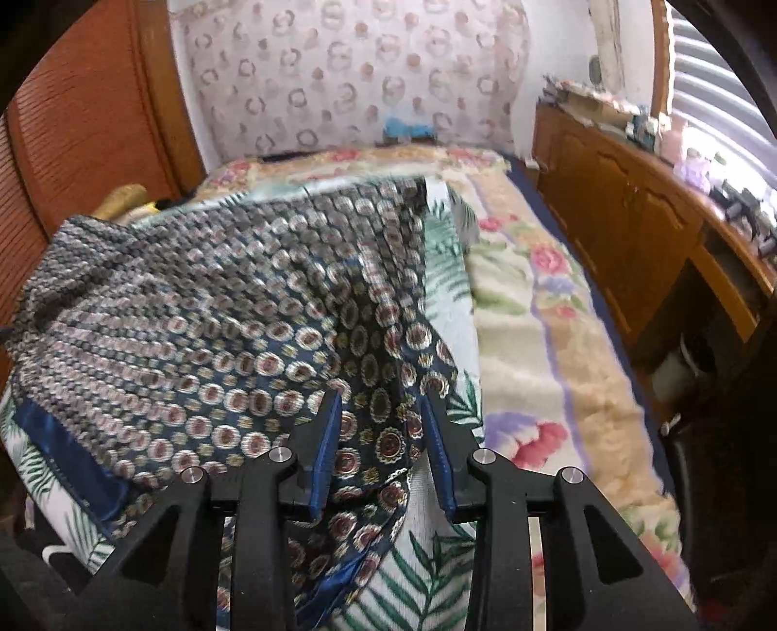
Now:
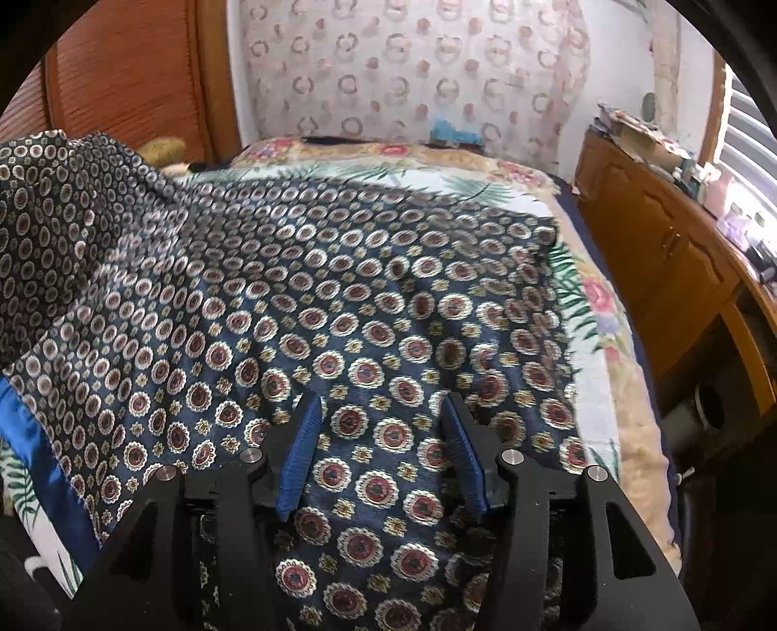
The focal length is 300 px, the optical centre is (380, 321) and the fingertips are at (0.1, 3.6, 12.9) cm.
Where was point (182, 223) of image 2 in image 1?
[142, 262]
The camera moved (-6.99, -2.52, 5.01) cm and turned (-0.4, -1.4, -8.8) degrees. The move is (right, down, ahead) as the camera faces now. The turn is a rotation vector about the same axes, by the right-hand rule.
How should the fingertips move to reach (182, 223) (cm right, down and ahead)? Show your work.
Same point in image 1: (142, 262)
Lens distortion: too large to triangulate
Estimated depth: about 22.4 cm
Right of the camera: about -18.5 cm
Down from the camera: about -9.2 cm
Offset = (right, down, depth) - fingertips = (-18.5, -9.2, 22.4) - (0.1, 3.6, 12.9) = (-18.6, -12.8, 9.5) cm
Would the fingertips close on that exact spot? no
